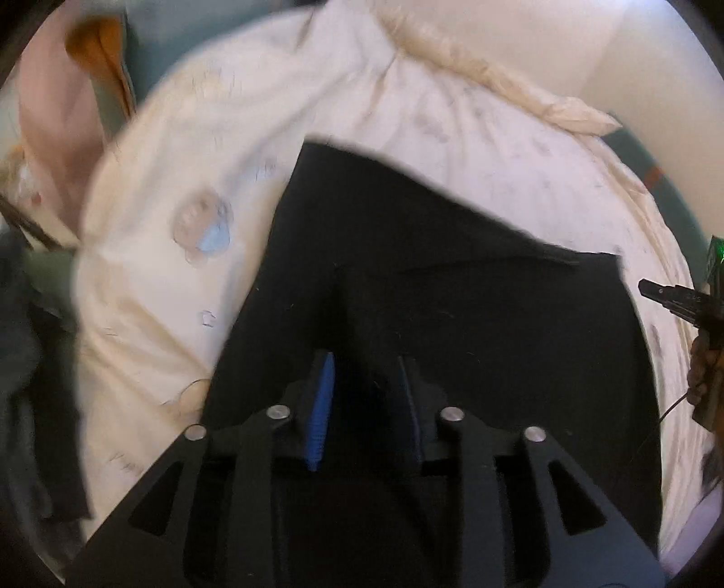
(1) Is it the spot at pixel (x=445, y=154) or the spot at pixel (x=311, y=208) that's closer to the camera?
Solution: spot at pixel (x=311, y=208)
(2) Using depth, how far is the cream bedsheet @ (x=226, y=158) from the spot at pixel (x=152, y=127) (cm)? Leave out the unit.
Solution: 8.8
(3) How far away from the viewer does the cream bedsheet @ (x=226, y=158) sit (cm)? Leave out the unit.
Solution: 19.6
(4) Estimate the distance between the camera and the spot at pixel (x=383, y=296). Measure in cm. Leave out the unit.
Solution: 18.7
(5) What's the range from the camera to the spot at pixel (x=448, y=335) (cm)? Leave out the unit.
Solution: 18.8
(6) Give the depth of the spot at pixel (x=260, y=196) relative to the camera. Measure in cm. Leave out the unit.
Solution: 19.7
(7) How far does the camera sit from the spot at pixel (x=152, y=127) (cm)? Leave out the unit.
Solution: 16.5
